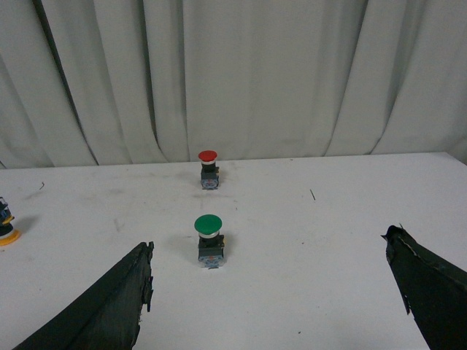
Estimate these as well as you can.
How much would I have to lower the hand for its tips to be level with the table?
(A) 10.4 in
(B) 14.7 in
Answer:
(A)
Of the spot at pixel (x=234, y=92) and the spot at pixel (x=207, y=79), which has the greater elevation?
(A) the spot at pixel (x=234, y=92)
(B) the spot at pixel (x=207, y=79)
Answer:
(B)
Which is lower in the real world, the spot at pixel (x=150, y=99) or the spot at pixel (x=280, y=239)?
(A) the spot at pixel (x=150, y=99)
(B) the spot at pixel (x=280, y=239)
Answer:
(B)
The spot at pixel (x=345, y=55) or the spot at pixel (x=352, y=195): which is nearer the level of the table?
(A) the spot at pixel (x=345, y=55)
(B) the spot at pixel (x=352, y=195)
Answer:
(B)
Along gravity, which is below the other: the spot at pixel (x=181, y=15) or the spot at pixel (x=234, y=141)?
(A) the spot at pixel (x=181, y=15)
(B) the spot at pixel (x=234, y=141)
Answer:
(B)
